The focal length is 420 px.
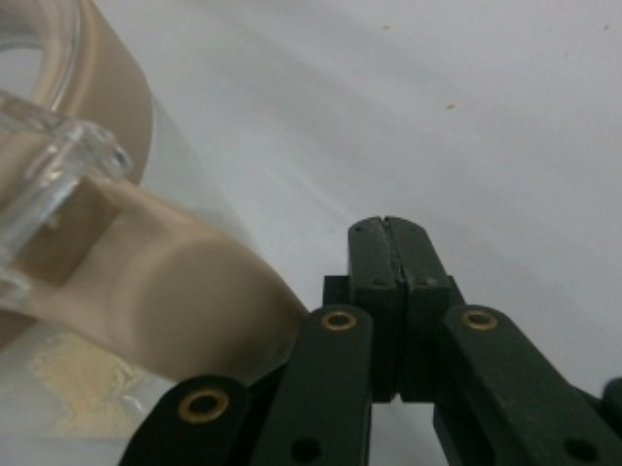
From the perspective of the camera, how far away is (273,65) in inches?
7.64

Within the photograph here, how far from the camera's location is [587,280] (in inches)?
4.73

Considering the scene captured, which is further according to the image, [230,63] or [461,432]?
[230,63]

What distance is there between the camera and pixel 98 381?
0.14m

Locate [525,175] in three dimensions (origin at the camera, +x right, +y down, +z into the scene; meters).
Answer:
(0.075, -0.020, 0.140)

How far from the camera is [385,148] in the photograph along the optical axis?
159mm

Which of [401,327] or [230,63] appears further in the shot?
[230,63]

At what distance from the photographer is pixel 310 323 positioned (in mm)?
72

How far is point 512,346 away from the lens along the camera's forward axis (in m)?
0.06

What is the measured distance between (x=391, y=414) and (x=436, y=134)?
0.10m

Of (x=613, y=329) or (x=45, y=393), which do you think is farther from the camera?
(x=45, y=393)

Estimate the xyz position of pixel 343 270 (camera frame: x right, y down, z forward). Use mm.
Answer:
(11, 13, 140)

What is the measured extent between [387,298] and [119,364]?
105 millimetres

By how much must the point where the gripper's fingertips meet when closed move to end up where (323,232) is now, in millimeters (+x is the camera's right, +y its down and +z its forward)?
(-14, -9, 38)

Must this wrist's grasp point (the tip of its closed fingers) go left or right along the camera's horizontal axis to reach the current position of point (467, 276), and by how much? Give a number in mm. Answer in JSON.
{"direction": "right", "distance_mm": 30}

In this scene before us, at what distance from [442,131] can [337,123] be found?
4.2 cm

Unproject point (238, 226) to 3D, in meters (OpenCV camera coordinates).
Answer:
(-0.026, -0.002, 0.158)

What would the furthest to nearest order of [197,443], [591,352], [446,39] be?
[446,39], [591,352], [197,443]

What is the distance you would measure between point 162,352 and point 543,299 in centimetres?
10.6

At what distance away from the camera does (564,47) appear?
0.533 feet

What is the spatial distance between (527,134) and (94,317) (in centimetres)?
14.6

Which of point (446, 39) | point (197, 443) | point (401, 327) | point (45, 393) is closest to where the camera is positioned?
point (197, 443)

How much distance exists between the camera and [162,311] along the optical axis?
72 mm

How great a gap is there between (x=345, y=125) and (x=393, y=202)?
0.137ft

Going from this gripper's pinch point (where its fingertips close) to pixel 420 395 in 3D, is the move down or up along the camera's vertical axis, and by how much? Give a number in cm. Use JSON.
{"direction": "down", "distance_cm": 2.3}

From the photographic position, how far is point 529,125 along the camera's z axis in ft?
0.49

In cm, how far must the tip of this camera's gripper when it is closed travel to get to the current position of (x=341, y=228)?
3.9
